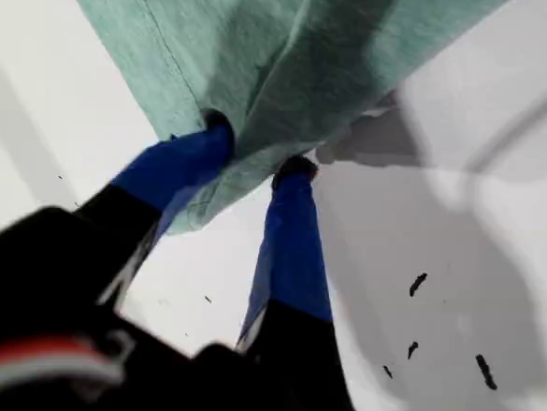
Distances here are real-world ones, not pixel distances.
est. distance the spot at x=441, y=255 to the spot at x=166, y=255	13cm
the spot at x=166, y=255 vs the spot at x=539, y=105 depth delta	11cm
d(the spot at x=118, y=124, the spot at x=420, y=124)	12cm
